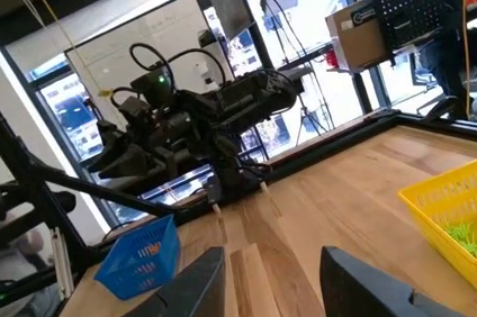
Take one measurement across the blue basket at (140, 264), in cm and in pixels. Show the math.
True span ≈ 14.2 cm
Opposite edges: (96, 279), (179, 243)
Span in pixels = sqrt((179 - 96)^2 + (279 - 243)^2) = 90 px
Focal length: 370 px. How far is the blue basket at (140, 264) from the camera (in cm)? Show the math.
Distance = focal length * true span / span in pixels = 370 * 14.2 / 90 = 58.4 cm
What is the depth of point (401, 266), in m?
0.37
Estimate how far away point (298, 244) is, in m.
0.50
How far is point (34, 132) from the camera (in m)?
3.10
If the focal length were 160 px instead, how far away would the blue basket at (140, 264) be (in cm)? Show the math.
Distance = focal length * true span / span in pixels = 160 * 14.2 / 90 = 25.2 cm
